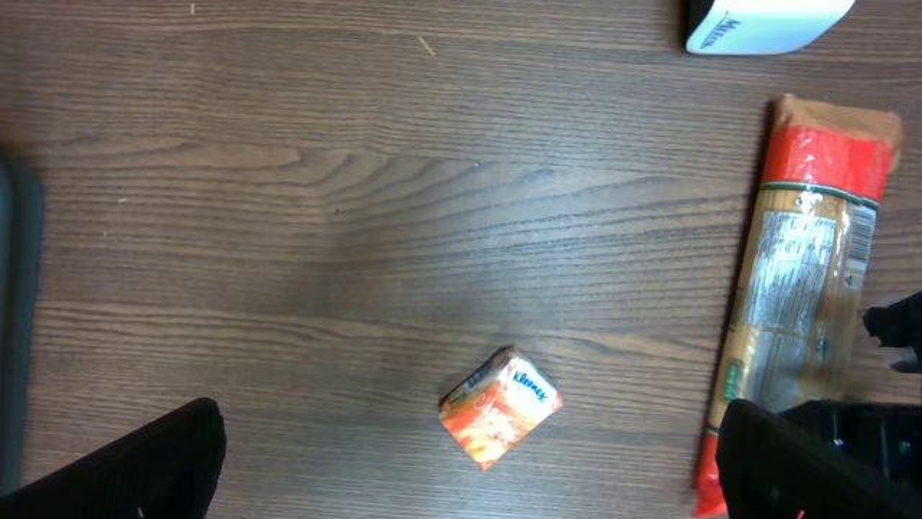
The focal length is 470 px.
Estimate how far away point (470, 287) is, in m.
0.349
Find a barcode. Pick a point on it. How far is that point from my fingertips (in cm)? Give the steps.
Where the fingertips would meet: at (459, 427), depth ≈ 9.5 cm
Barcode: at (862, 215), depth ≈ 32.6 cm
Forward = object depth - fingertip depth = 32.6 - 9.5 = 23.1 cm
Right of the fingertips ≈ 28.2 cm
Down from the fingertips ≈ -6.6 cm
Distance = sqrt(forward^2 + right^2 + down^2) = sqrt(23.1^2 + 28.2^2 + (-6.6)^2) = 37.0 cm
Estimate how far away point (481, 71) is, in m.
0.345
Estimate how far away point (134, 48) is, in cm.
34.2
